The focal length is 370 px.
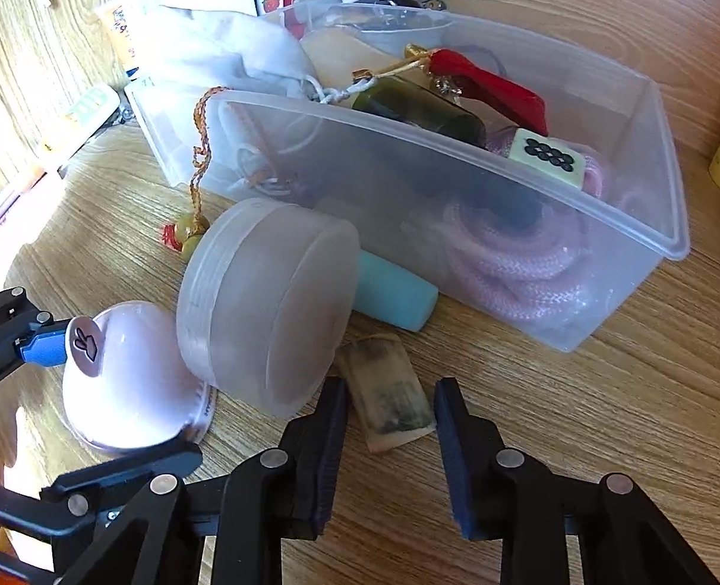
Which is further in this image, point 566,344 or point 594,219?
point 566,344

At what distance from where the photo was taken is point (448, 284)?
143 mm

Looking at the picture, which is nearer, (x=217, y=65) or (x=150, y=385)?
(x=150, y=385)

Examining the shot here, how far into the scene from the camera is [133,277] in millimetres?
174

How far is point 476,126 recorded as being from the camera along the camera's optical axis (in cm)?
13.4

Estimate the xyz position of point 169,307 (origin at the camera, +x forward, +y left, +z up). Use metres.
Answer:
(0.160, 0.092, -0.007)

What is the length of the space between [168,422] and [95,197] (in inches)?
8.94

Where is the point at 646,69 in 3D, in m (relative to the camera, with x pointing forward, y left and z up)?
(0.197, -0.240, 0.195)

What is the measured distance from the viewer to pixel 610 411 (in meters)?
0.11

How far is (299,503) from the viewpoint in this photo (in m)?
0.07

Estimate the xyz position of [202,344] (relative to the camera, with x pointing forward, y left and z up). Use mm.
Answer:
(89, 41, -13)

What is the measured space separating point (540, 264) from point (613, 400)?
0.227 ft

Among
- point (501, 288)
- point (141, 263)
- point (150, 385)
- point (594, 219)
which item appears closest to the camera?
point (594, 219)

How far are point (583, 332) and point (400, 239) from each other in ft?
0.26

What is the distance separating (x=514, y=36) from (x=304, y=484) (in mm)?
243

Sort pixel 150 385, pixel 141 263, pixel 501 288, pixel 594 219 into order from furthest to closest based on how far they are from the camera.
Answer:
pixel 141 263, pixel 501 288, pixel 150 385, pixel 594 219

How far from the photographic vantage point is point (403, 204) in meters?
0.12

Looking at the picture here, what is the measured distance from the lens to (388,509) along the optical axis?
4.17 inches

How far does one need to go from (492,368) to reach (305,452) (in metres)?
0.08

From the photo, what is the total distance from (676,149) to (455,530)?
1.119 ft

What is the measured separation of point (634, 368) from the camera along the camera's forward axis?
0.399 ft

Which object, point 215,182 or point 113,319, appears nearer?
point 113,319

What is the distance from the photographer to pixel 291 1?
224 mm
